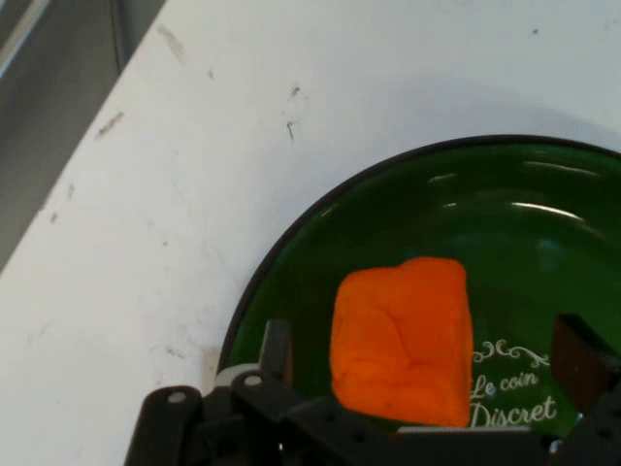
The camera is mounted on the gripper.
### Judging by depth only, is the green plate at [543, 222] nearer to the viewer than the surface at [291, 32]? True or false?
True.

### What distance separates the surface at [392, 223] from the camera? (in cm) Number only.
26

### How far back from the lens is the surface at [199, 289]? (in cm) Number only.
28

